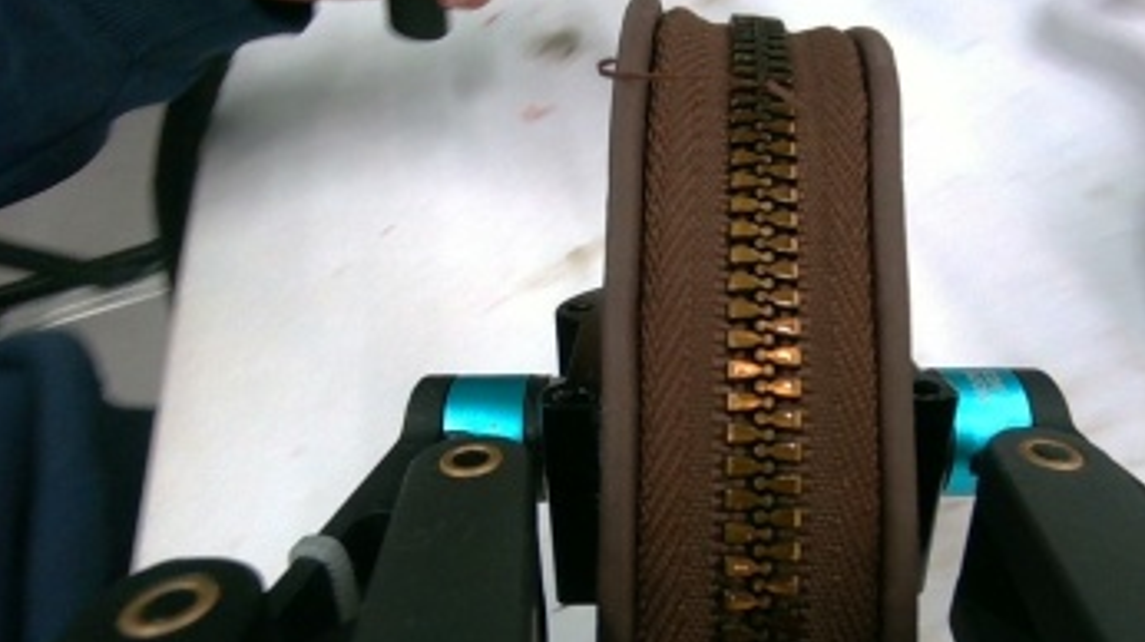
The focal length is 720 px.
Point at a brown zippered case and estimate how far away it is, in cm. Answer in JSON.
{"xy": [756, 531], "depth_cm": 7.7}
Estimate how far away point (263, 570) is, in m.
0.19
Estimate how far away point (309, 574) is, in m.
0.07
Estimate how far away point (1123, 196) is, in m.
0.21
